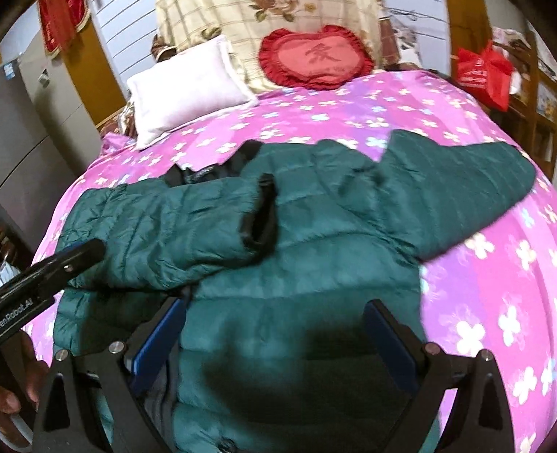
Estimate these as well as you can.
Q1. what depth is the spot at pixel x=164, y=312 at
Measure in meters.
A1. 0.089 metres

Q2. From this vantage point, how far off is the spot at pixel x=196, y=192? Measure in meters.
A2. 0.234 metres

Q3. What's the depth of the spot at pixel x=315, y=424 in this frame? Measure in meters.
A3. 0.102 metres

Q4. Depth estimate for the spot at pixel x=88, y=197, please. Measure in meters.
A4. 0.254 metres

